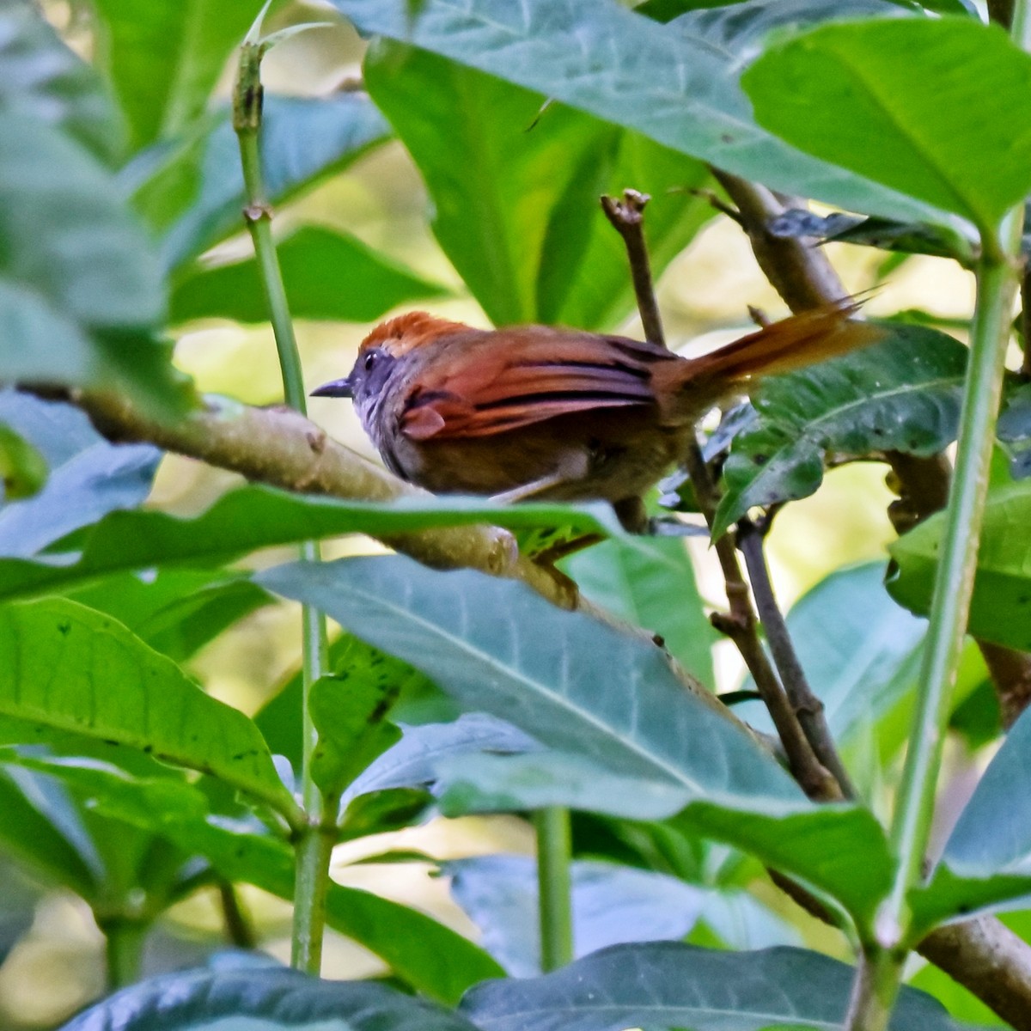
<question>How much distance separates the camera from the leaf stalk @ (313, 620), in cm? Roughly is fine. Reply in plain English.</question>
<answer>The camera is separated from the leaf stalk @ (313, 620) by 45 cm.</answer>
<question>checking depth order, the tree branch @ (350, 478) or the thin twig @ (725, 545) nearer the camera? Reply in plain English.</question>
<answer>Between the tree branch @ (350, 478) and the thin twig @ (725, 545), the one closer to the camera is the tree branch.</answer>
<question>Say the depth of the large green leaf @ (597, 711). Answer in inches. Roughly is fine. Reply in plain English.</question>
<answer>The distance between the lens and the large green leaf @ (597, 711) is 14 in.</answer>
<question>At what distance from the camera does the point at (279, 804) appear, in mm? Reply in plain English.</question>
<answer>The range from the camera to the point at (279, 804) is 426 mm.</answer>
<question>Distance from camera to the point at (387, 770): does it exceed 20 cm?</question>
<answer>Yes</answer>
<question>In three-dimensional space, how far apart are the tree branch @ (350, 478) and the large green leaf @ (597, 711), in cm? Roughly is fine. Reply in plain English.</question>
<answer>Taking depth into account, the tree branch @ (350, 478) and the large green leaf @ (597, 711) are 6 cm apart.</answer>
